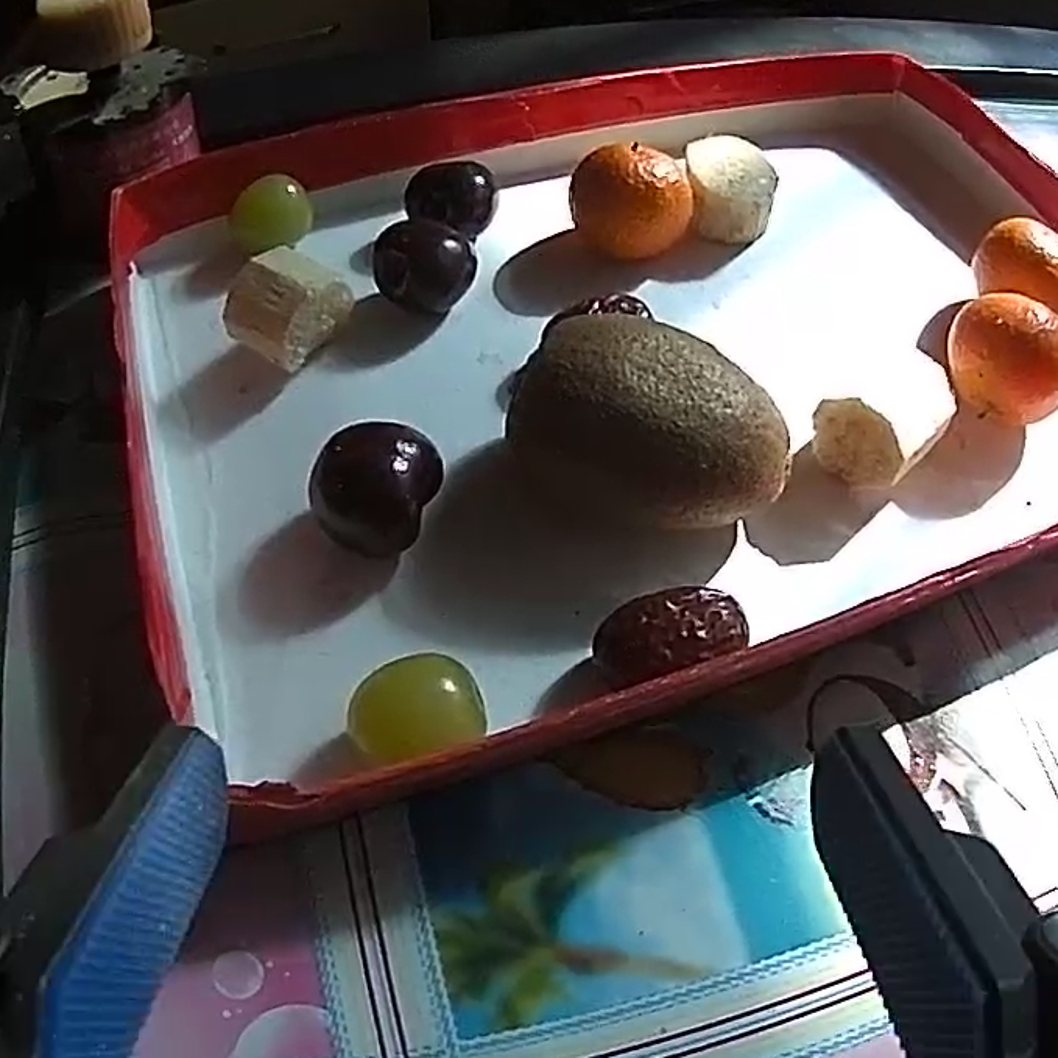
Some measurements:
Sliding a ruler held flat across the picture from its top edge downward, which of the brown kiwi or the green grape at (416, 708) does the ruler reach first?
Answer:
the brown kiwi
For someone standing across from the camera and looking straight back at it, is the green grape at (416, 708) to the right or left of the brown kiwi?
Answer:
right
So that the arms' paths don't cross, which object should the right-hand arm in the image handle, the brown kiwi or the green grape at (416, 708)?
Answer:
the brown kiwi
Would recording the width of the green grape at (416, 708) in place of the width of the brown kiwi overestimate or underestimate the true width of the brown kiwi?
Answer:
underestimate
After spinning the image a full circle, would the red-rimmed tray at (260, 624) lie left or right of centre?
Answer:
left
